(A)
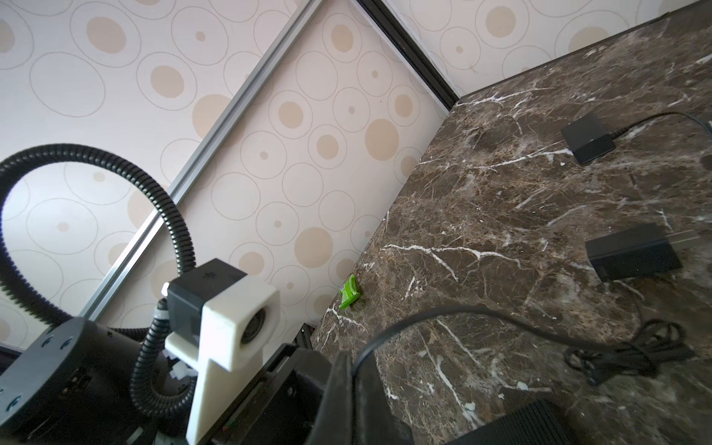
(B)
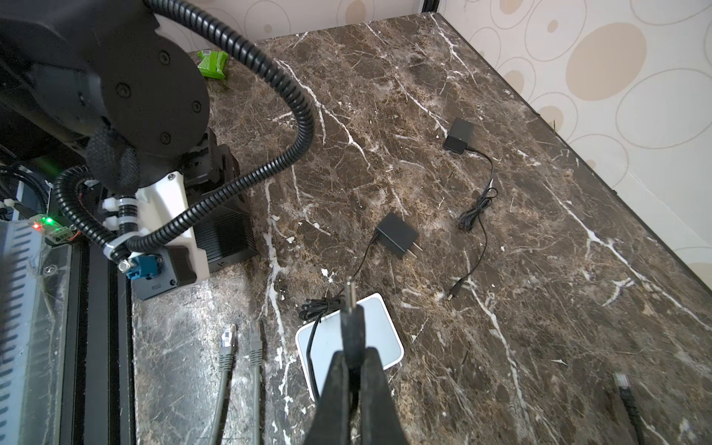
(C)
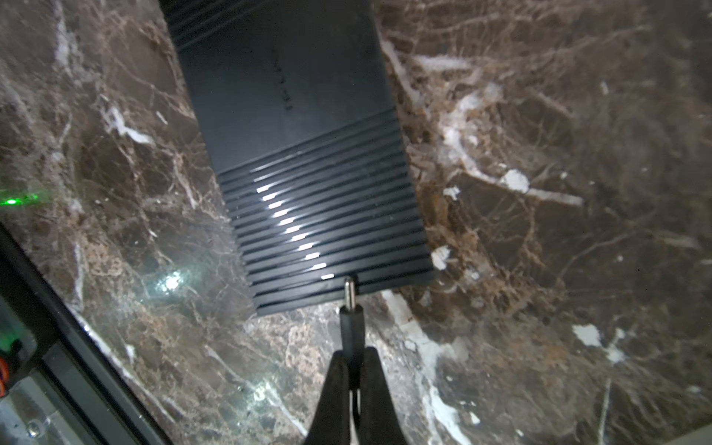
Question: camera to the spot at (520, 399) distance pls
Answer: ~10.7 cm.

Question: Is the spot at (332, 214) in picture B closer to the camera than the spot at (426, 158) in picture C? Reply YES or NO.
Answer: NO.

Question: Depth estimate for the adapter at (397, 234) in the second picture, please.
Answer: ~32.4 cm.

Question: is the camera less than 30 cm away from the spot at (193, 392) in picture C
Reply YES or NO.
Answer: YES.

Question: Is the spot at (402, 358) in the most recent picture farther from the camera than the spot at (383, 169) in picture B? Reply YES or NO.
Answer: NO.

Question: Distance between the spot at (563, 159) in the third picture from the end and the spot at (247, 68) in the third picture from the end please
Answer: ~61.2 cm.

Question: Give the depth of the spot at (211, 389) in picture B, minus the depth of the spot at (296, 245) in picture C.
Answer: 17.1 cm.

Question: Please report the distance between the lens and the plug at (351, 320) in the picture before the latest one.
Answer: ~8.3 cm.

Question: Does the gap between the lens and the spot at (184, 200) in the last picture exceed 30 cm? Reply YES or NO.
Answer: NO.

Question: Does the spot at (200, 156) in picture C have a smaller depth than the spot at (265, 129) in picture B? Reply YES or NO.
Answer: YES.

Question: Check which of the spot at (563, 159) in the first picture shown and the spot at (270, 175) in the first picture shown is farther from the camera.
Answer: The spot at (270, 175) in the first picture shown.

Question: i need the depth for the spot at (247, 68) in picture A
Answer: ~55.2 cm.

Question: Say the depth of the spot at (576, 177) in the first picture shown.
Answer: ~30.8 cm.

